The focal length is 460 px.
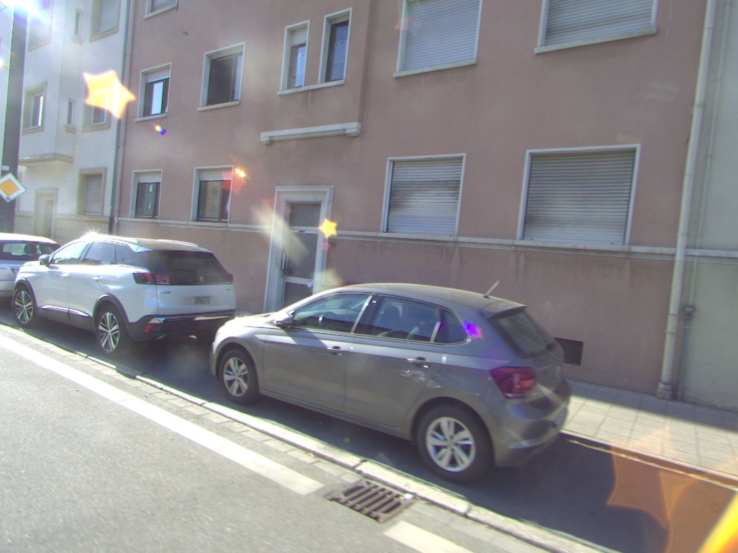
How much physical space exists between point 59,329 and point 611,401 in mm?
8937

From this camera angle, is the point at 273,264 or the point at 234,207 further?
the point at 234,207

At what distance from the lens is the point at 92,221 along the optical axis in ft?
52.8

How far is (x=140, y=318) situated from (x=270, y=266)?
4.94m

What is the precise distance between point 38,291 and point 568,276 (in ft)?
28.1

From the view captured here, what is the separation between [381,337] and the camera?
4.16 m

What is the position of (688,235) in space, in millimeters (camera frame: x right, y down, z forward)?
(4467, -553, 6256)

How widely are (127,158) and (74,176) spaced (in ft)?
12.1

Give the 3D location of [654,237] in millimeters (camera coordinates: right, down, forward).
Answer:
(4164, -550, 6556)

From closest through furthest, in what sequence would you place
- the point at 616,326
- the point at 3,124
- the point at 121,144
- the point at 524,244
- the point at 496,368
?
the point at 496,368, the point at 616,326, the point at 524,244, the point at 121,144, the point at 3,124

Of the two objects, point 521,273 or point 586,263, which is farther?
point 521,273

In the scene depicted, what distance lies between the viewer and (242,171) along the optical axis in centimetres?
1181

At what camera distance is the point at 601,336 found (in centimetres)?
690

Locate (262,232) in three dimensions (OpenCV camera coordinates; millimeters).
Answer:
(-2620, -1027, 11313)

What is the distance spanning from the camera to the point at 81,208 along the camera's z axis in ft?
55.4

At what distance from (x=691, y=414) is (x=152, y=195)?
15203 millimetres

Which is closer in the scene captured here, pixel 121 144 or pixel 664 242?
pixel 664 242

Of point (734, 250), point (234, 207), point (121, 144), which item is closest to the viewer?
point (734, 250)

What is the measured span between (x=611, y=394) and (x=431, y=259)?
3739mm

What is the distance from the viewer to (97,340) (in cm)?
651

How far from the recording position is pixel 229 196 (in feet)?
39.2

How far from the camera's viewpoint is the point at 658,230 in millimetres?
6530

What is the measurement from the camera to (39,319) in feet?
25.4
